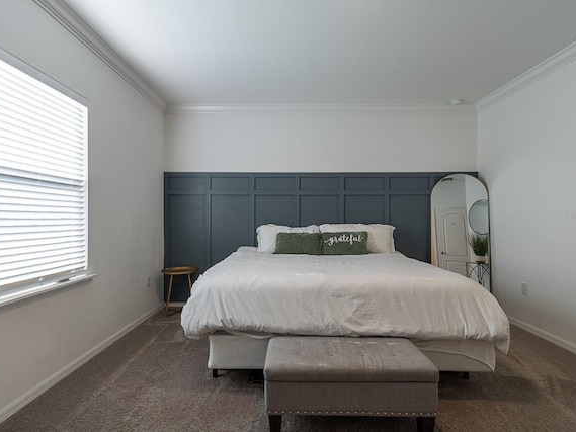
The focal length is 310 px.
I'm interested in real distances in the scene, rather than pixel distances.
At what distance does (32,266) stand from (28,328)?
37cm

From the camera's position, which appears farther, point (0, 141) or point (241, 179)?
point (241, 179)

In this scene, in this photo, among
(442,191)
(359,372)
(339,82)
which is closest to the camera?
(359,372)

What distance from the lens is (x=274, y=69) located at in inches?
120

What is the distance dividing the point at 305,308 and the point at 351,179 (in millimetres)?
2442

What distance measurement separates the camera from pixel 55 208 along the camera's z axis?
6.92 ft

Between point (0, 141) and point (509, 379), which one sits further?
point (509, 379)

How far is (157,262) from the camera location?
3.83 meters

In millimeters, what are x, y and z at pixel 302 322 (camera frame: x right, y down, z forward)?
(89, 675, 1990)

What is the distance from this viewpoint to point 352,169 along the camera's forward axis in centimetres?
410

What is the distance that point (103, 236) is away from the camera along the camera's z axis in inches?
104

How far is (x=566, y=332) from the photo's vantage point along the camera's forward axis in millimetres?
2805

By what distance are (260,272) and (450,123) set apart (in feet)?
11.2

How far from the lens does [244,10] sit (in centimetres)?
218

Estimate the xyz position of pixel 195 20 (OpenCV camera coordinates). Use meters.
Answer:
(-0.68, -1.44, 2.28)

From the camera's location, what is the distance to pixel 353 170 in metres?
4.09

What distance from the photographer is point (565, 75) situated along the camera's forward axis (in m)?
2.85

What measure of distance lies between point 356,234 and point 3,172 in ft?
9.78

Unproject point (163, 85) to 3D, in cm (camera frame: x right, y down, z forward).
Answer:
(-138, -144, 342)

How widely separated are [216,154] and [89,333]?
8.05 ft

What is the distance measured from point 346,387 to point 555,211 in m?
2.70

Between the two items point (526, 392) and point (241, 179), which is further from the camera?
point (241, 179)

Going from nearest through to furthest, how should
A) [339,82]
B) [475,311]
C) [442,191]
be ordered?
1. [475,311]
2. [339,82]
3. [442,191]
